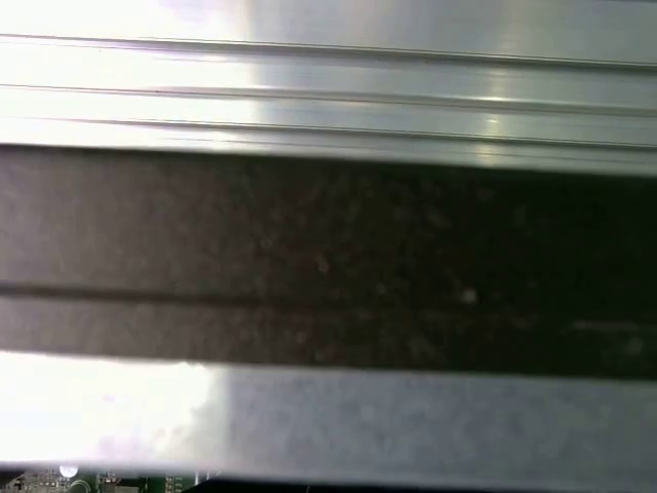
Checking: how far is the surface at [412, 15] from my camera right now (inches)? About 7.7 in
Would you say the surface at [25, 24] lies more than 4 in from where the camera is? Yep
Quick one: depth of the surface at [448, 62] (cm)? About 19.8 cm
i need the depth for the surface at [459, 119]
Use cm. About 19.8 cm
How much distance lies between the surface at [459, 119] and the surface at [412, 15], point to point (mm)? About 55 mm
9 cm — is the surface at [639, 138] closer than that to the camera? Nope
